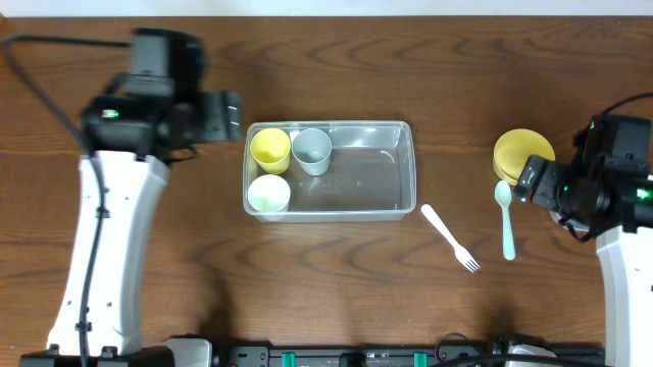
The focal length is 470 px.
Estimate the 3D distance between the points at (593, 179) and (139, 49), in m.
0.529
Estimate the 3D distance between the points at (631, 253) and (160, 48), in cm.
50.5
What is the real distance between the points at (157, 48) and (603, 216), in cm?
49.1
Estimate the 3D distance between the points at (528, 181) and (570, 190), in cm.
8.1
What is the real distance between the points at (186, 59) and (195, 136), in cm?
10.2
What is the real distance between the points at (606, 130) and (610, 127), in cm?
0.5
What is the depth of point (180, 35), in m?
0.504
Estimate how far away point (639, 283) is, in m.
0.431
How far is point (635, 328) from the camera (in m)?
0.418
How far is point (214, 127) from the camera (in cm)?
61.5
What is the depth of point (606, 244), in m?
0.469
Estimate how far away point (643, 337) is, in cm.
41.3
